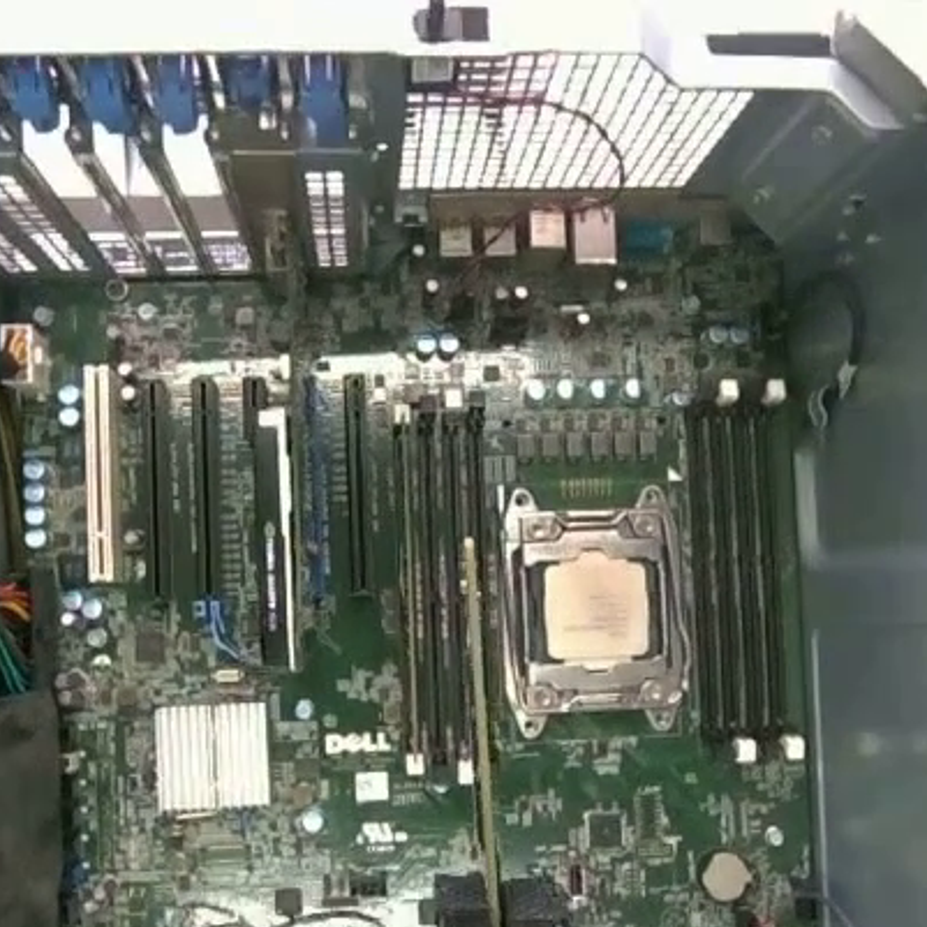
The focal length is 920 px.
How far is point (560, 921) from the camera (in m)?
0.142
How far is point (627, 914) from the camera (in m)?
0.382
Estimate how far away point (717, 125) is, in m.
0.307
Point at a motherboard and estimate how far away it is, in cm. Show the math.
Position in the image: (419, 544)
Endpoints: (58, 642), (795, 576)
Size in pixels = √((795 − 58)² + (642 − 576)²) = 740 px
Physical size ≈ 30.8 cm
Distance from the camera = focal length × physical size ÷ size in pixels = 920 × 30.8 ÷ 740 = 38.3 cm
